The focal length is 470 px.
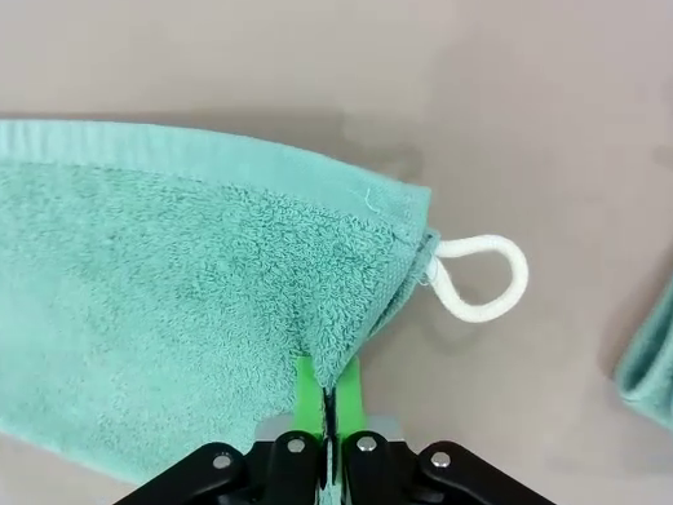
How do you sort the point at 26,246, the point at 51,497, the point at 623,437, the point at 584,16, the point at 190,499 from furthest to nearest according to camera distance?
the point at 51,497
the point at 623,437
the point at 26,246
the point at 584,16
the point at 190,499

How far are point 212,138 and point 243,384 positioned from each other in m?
0.098

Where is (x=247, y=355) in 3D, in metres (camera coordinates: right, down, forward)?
(-0.035, 0.041, 0.179)

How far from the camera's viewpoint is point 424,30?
0.530 feet

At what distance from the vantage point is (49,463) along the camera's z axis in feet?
0.746

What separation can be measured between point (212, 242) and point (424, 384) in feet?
0.363

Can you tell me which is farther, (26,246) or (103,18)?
(26,246)

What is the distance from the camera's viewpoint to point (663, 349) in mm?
180

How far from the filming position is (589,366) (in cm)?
19.8

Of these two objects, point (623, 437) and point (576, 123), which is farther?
point (623, 437)

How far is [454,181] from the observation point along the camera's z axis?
17.7 centimetres

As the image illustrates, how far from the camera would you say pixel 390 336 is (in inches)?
7.71

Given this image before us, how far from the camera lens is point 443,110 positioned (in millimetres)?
170

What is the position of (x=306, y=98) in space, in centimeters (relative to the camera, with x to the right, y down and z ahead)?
(-1.1, -5.8, 17.0)

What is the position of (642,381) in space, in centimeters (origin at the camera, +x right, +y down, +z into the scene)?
(14.8, 6.1, 18.5)

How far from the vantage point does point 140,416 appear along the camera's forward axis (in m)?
0.192

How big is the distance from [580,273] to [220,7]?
0.185 metres

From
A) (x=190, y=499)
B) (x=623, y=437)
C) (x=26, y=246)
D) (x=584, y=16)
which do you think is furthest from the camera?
(x=623, y=437)

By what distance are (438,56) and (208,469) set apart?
0.156 metres

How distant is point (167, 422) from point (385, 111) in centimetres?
16.2

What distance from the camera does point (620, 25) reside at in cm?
15.6

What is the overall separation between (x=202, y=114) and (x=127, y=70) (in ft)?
0.127
